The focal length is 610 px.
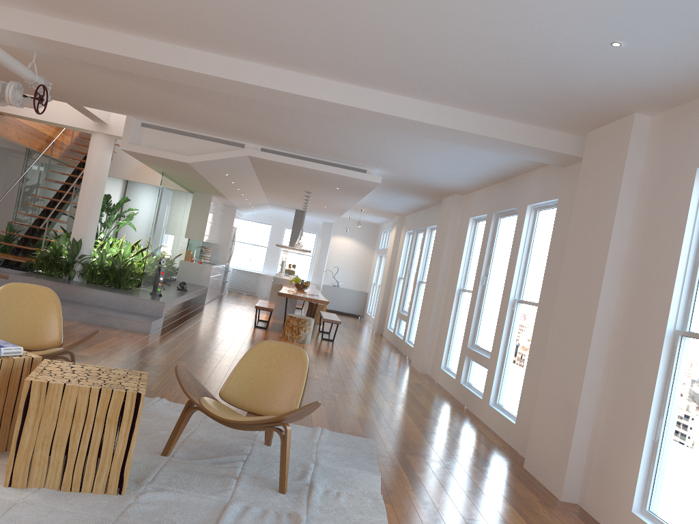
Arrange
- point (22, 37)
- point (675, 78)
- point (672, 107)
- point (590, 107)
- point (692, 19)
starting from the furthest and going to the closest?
point (22, 37) → point (590, 107) → point (672, 107) → point (675, 78) → point (692, 19)

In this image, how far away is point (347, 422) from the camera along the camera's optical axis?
17.3ft

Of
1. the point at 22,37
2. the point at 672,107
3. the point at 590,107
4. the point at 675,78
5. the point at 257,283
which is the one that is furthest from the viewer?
the point at 257,283

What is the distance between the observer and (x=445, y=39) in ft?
12.0

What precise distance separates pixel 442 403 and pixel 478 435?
124 centimetres

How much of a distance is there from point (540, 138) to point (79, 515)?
4.28m

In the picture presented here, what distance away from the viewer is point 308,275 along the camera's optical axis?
1805 cm

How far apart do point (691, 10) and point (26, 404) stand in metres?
3.61

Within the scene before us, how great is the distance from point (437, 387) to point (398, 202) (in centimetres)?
434

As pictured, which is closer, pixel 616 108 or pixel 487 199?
pixel 616 108

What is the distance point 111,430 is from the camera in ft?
9.74

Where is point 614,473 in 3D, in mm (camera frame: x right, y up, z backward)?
(1713, -1368, -3921)

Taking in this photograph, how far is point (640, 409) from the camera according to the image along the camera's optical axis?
377 cm

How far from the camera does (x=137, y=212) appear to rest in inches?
494

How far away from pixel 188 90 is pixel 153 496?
4.01 meters

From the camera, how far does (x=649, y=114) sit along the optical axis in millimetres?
4267

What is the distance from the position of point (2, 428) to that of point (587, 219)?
13.6ft

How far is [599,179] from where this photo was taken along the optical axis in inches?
182

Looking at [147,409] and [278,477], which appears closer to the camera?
[278,477]

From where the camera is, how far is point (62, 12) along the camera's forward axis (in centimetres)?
455

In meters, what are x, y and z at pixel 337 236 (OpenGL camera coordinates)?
(-0.35, 0.74, -17.50)

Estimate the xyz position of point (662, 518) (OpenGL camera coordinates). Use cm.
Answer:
(181, -148, -350)

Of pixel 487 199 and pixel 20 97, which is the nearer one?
pixel 20 97
